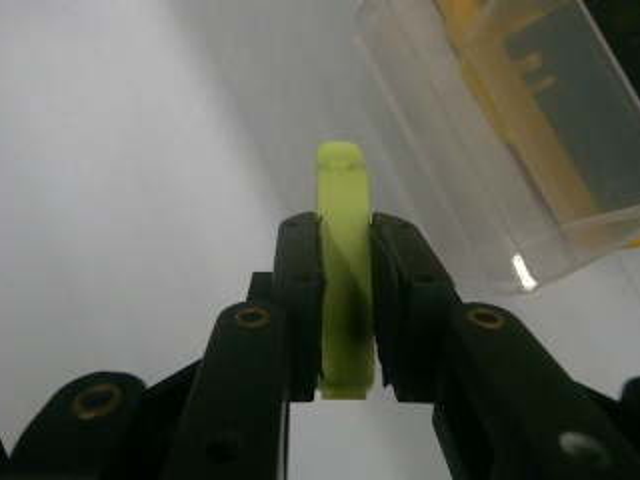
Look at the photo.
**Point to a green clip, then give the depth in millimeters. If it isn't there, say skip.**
(345, 271), 94 millimetres

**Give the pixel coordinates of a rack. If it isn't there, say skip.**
skip

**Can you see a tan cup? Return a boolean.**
False

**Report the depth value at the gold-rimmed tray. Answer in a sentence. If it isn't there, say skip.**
skip

